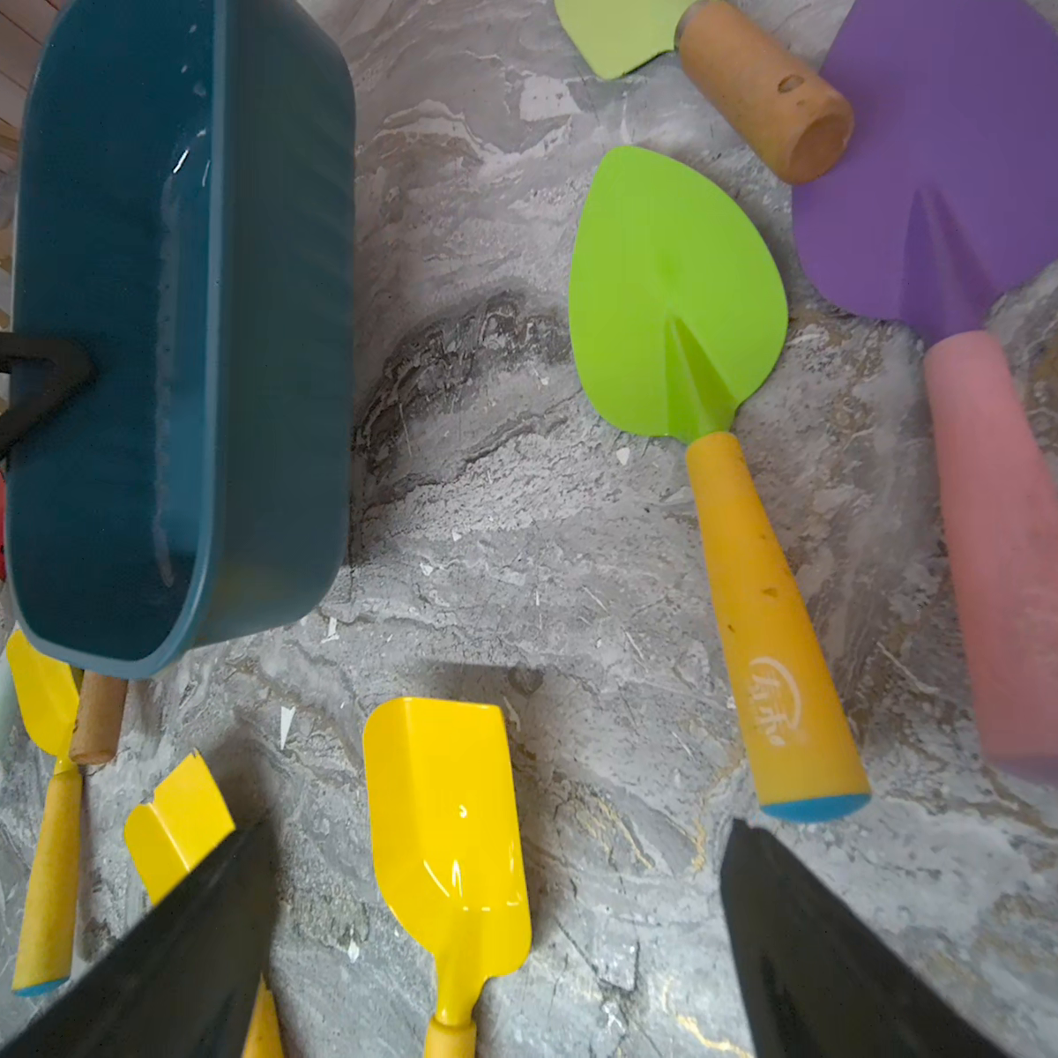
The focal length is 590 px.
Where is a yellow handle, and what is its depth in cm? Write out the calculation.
Location: (804, 758)
Edge pixels: (723, 643), (807, 614)
Span in the image = sqrt((807 - 723)^2 + (643 - 614)^2) = 89 px
True span ≈ 2.3 cm
Depth = focal length * true span / span in the image = 590 * 2.3 / 89 = 15.2 cm
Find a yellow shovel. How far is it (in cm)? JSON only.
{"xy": [440, 769], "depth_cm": 22.3}
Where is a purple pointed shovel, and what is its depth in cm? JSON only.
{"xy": [957, 196], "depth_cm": 17.0}
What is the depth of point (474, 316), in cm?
26.8
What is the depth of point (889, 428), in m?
0.178
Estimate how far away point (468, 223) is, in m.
0.280
